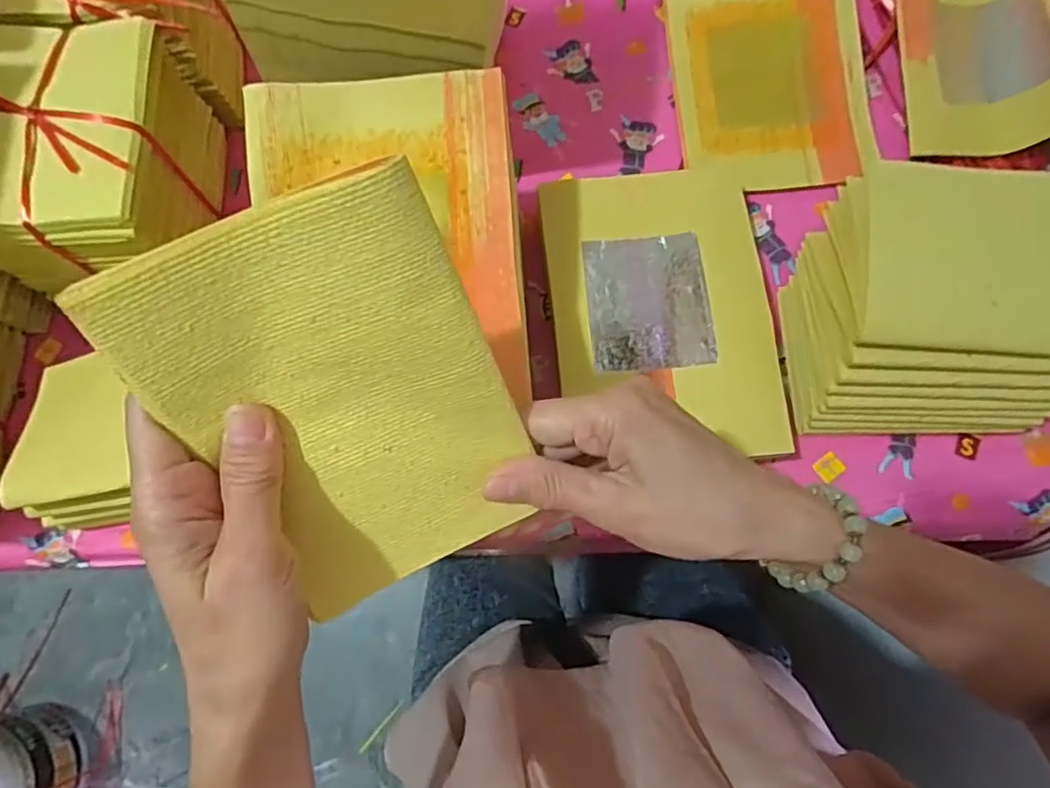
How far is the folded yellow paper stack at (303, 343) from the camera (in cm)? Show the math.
Endpoints: (225, 218), (386, 587)
Physical size ≈ 15.3 cm
Size in pixels = √((386 − 225)² + (587 − 218)²) = 403 px
Focal length ≈ 620 px
Depth = focal length × physical size / size in pixels = 620 × 15.3 / 403 = 23.5 cm
